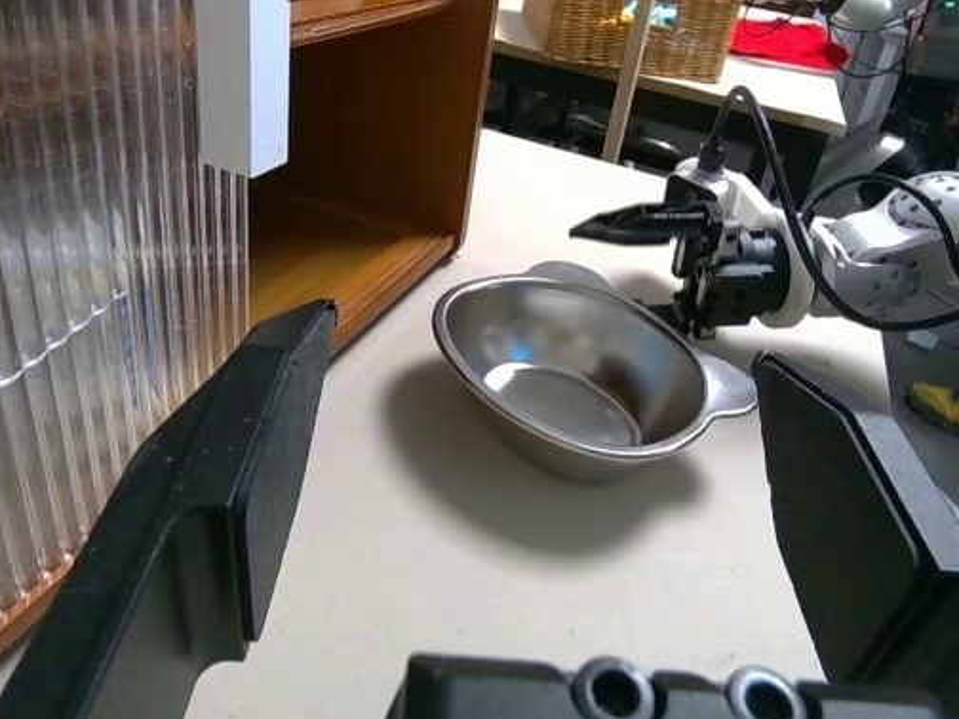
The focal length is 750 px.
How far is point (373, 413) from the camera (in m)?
0.360
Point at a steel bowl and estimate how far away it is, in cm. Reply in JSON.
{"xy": [592, 388], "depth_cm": 40.0}
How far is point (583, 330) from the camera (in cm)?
40.2
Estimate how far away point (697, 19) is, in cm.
100.3
